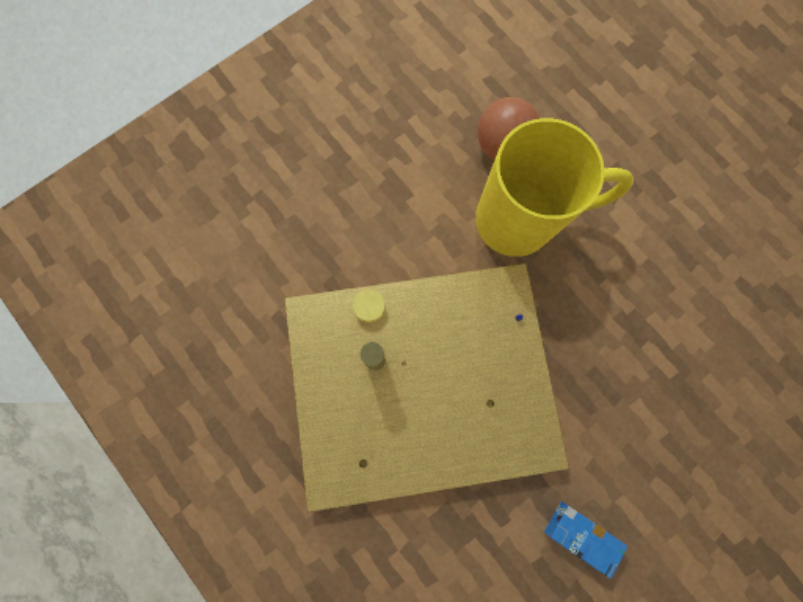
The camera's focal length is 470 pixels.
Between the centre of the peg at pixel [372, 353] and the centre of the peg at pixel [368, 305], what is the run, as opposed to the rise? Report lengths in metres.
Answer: 0.046
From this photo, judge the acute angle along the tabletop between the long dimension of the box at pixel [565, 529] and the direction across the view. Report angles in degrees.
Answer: 34
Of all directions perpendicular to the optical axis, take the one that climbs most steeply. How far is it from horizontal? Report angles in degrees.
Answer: 11
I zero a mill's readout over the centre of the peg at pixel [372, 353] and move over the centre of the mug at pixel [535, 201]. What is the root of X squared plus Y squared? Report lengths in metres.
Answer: 0.187
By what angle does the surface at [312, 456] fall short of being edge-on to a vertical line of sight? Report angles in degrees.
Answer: 90
